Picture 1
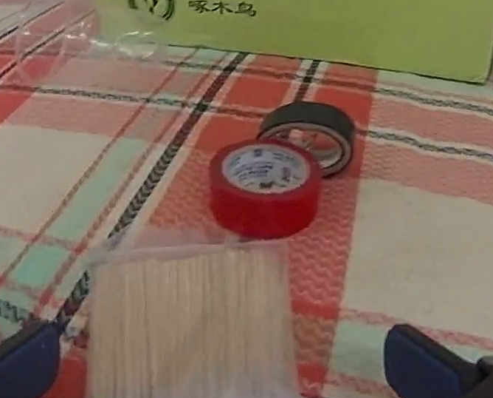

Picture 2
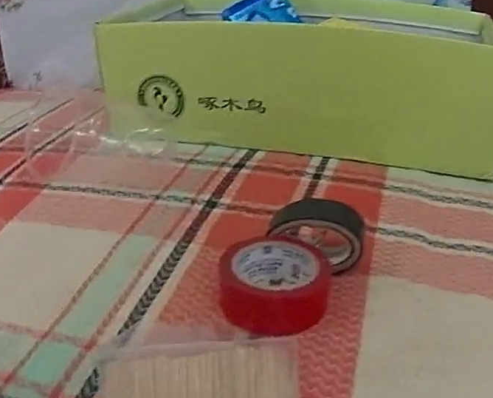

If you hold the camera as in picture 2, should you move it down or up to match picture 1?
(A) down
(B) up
(A)

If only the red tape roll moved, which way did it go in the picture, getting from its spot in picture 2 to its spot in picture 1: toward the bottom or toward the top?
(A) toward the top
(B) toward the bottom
(A)

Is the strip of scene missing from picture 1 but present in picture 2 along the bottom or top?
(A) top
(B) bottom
(A)

